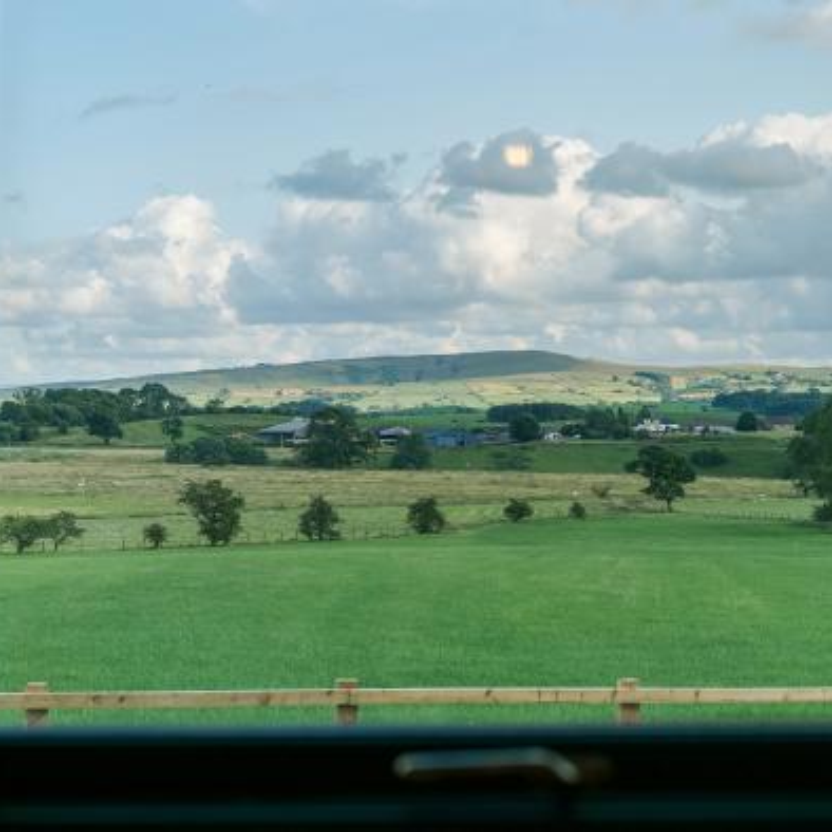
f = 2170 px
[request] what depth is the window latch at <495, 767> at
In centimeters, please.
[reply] 125.6 cm
